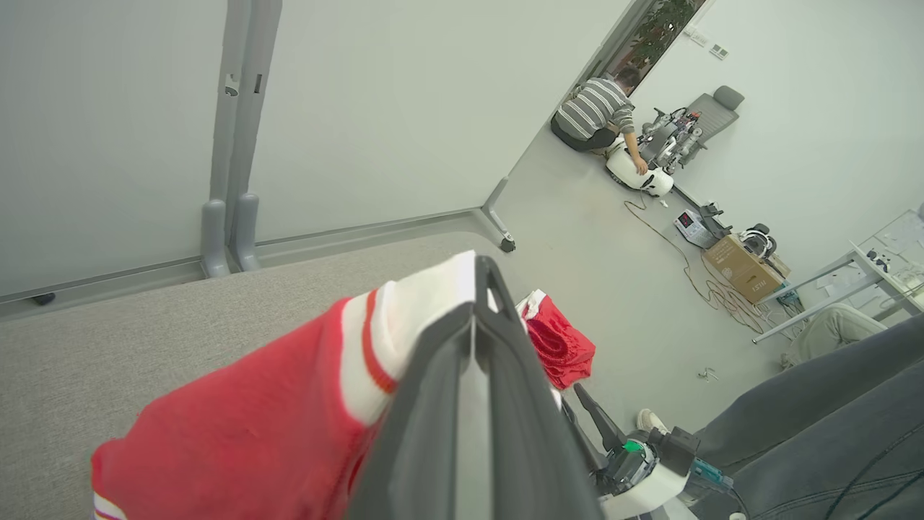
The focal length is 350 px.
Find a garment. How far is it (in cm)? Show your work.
Position in the image: (598, 107)
Edges: (589, 80), (596, 130)
Span in pixels = √((596 - 589)² + (130 - 80)²) = 50 px
Physical span ≈ 39.2 cm
Depth = focal length × physical span / span in pixels = 350 × 39.2 / 50 = 274.4 cm
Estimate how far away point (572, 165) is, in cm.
268.1
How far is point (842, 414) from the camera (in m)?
0.59
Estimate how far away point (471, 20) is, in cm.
65.5
